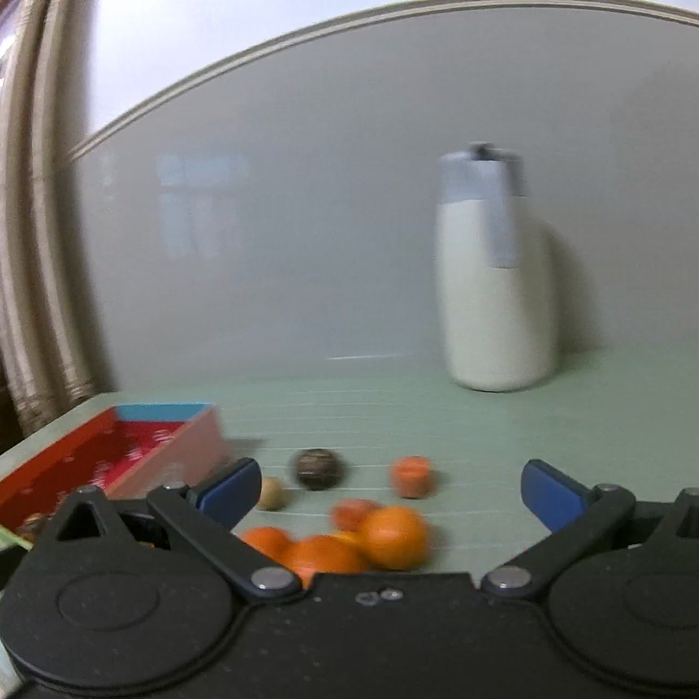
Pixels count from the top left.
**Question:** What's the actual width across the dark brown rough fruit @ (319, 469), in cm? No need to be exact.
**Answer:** 4

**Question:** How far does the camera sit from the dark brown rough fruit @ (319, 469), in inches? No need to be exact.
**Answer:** 12

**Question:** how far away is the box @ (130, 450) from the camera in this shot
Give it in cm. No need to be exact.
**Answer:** 41

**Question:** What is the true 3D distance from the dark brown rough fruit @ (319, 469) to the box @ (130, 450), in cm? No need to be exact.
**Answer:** 28

